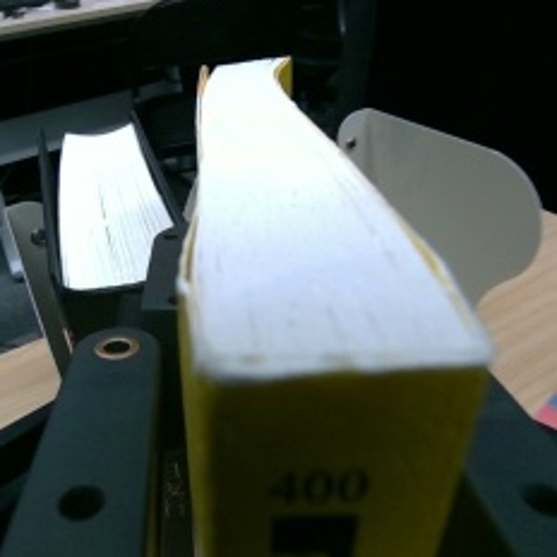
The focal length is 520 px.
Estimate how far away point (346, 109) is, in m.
1.418
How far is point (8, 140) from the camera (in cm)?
182.0
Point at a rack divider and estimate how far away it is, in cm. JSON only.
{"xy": [442, 198], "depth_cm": 31.6}
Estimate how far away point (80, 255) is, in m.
0.155
